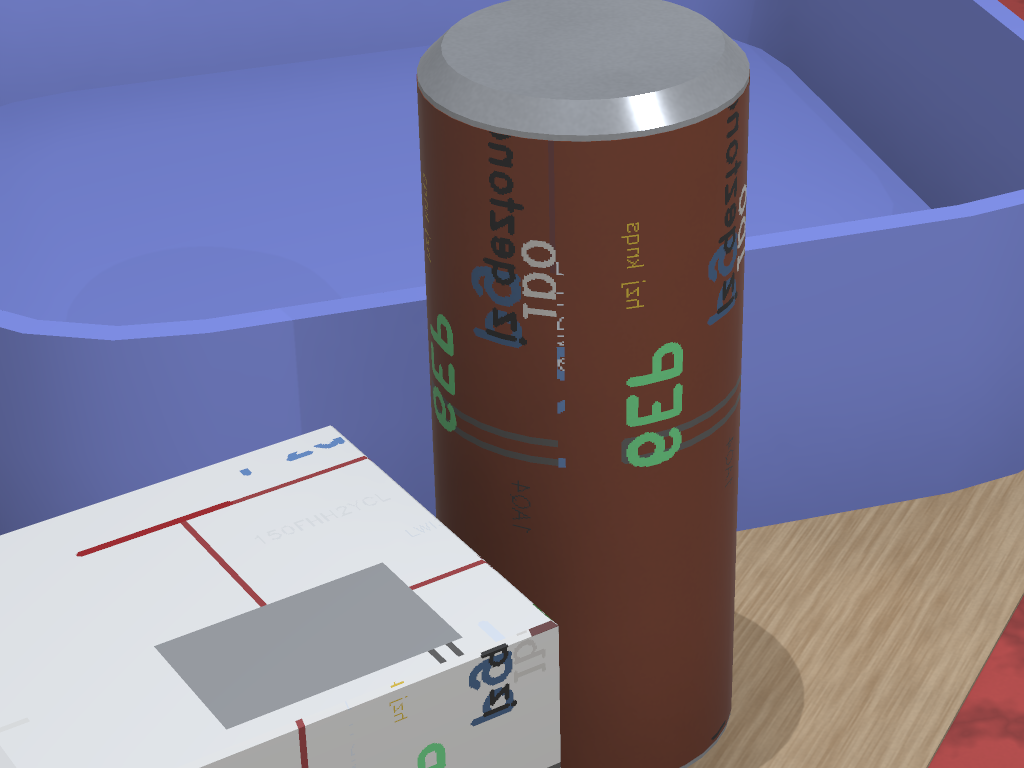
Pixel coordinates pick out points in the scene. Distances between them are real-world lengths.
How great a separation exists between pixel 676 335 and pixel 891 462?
0.442ft

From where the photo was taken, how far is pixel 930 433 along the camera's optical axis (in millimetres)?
508

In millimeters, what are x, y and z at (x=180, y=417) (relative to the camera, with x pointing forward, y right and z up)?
(458, -62, -6)

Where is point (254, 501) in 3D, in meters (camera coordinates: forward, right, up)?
(0.384, -0.040, -0.018)

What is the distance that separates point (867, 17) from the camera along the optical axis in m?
0.649

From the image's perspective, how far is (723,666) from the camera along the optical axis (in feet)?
1.423

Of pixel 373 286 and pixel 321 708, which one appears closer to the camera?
pixel 321 708

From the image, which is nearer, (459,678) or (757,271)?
(459,678)

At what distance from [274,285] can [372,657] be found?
0.862 feet

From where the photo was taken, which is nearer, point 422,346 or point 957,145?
point 422,346

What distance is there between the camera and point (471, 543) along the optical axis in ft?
1.356

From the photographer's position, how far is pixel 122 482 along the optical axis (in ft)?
1.522

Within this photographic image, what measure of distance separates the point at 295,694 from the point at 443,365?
3.13 inches

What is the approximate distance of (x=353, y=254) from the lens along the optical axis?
0.613 meters

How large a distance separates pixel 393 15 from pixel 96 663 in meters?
0.405

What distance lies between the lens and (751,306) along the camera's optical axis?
0.480 metres

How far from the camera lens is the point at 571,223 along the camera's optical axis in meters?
0.373

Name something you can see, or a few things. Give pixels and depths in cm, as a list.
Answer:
- can [594, 346]: 38.4 cm
